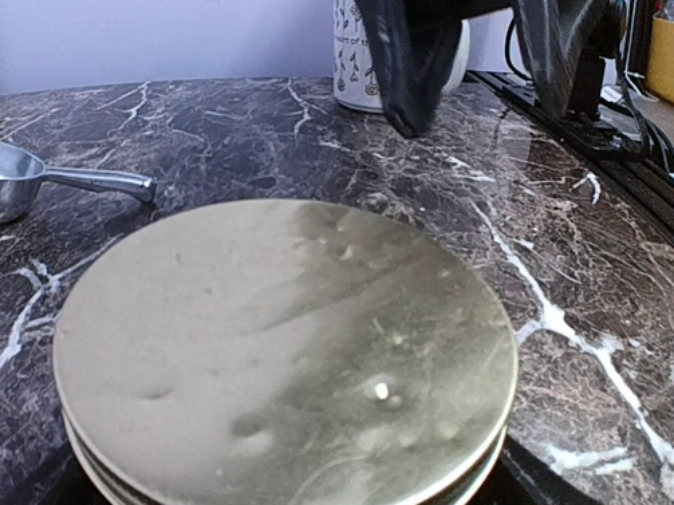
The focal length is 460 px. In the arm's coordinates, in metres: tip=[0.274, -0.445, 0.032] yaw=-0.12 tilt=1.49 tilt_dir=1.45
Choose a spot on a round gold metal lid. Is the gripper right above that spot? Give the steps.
Round gold metal lid: pixel (271, 361)
Where the gripper would land: (287, 452)
Gap right in the image ≈ -0.001 m
Gap up in the image ≈ -0.007 m (measured parallel to the ground, though from here the point appears above the landing spot)
Image right, in the arm's axes = (cos(yaw), sin(yaw)) = (cos(-0.12), sin(-0.12)) = (0.993, -0.120)
Image up, in the arm's axes = (-sin(yaw), cos(yaw)) = (0.120, 0.993)
Move = gap right × image right + gap up × image up = -0.001 × (0.993, -0.120) + (-0.007) × (0.120, 0.993) = (-0.002, -0.007) m
Target = tip + move = (0.274, -0.445) + (-0.002, -0.007) = (0.272, -0.452) m
Length of the move = √((-0.002)² + (-0.007)²) = 0.007 m
Lined up (within 0.02 m)? 0.007 < 0.02, so yes
